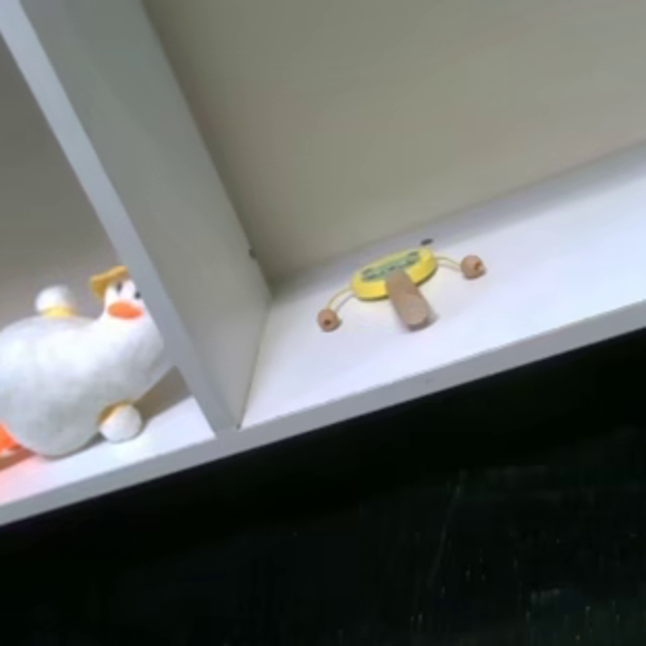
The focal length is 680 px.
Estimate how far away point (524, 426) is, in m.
0.377
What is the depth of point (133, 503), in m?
0.480
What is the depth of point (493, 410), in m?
0.400
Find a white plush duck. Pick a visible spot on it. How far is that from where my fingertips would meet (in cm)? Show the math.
Where the fingertips would meet: pixel (291, 589), depth ≈ 9.9 cm
White plush duck: pixel (73, 366), depth ≈ 34.3 cm
Ahead = object depth - fingertip depth = 34.3 - 9.9 = 24.4 cm
Right of the fingertips ≈ -10.9 cm
Down from the fingertips ≈ -3.7 cm
Distance = sqrt(ahead^2 + right^2 + down^2) = sqrt(24.4^2 + (-10.9)^2 + (-3.7)^2) = 27.0 cm
